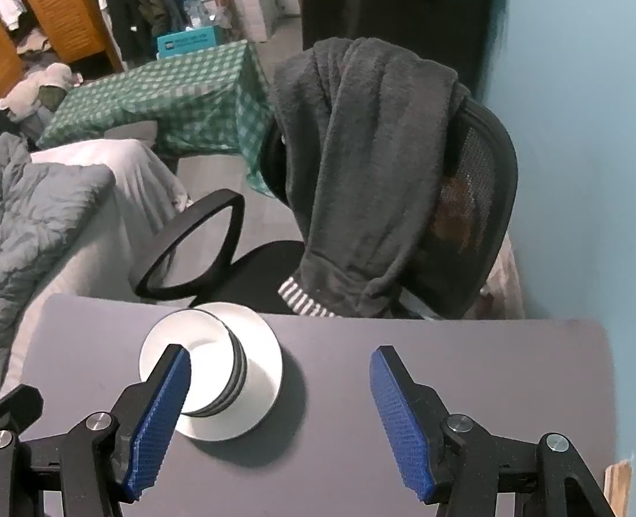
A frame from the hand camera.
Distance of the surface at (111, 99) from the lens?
141.7 cm
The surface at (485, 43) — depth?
78.3 cm
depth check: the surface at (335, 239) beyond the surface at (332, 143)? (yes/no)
yes
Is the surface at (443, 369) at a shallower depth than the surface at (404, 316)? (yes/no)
yes
